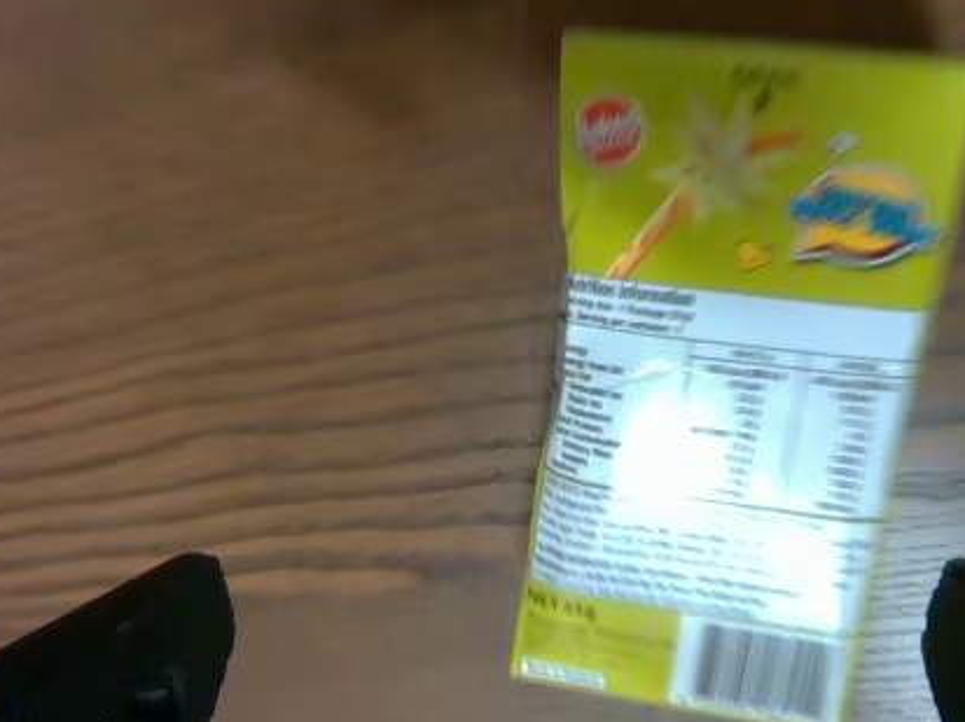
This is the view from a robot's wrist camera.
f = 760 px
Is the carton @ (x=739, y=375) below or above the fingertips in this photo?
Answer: Above
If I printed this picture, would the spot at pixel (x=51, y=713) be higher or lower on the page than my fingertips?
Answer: Lower
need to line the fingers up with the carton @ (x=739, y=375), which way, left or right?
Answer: right
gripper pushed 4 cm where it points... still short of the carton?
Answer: Yes
